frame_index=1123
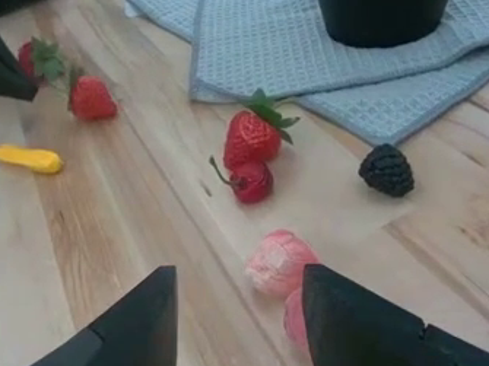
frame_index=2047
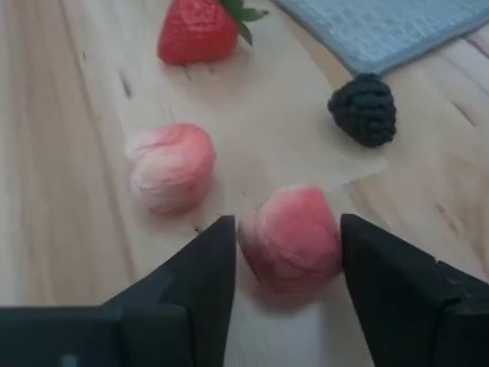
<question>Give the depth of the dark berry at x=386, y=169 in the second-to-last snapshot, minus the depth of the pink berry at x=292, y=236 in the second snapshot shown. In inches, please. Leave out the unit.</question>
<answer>5.2</answer>
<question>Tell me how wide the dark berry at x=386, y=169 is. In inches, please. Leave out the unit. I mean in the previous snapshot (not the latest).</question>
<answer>1.1</answer>
